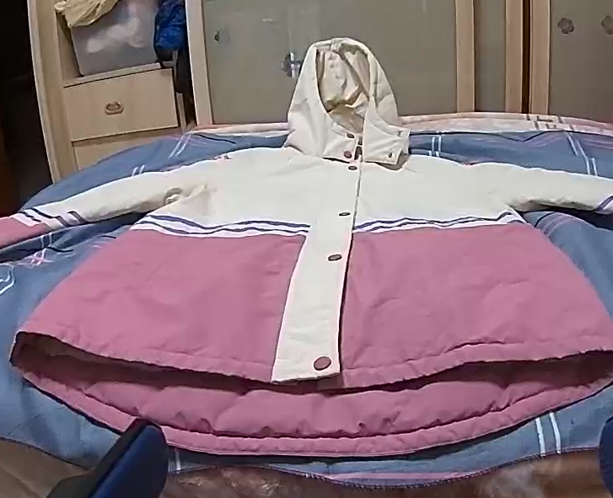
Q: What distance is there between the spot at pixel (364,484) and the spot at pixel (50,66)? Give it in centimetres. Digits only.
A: 170.7
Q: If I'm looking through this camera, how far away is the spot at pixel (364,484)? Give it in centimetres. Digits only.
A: 36.5
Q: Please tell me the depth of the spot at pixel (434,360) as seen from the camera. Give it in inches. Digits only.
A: 15.8
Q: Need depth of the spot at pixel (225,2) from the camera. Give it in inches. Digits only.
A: 54.8
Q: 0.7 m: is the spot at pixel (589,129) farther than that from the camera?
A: Yes.
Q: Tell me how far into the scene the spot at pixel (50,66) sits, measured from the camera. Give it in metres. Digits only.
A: 1.549
